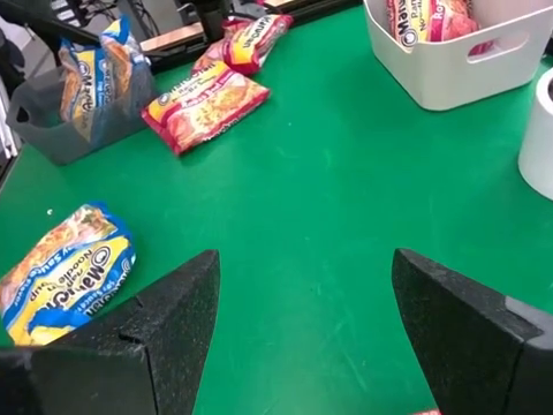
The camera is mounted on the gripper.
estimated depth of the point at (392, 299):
27.7 centimeters
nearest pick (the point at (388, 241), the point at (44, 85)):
the point at (388, 241)
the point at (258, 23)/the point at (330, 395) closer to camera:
the point at (330, 395)
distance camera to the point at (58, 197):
48.3 centimeters
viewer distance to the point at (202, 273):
9.0 centimeters
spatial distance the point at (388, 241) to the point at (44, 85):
55.9 centimeters
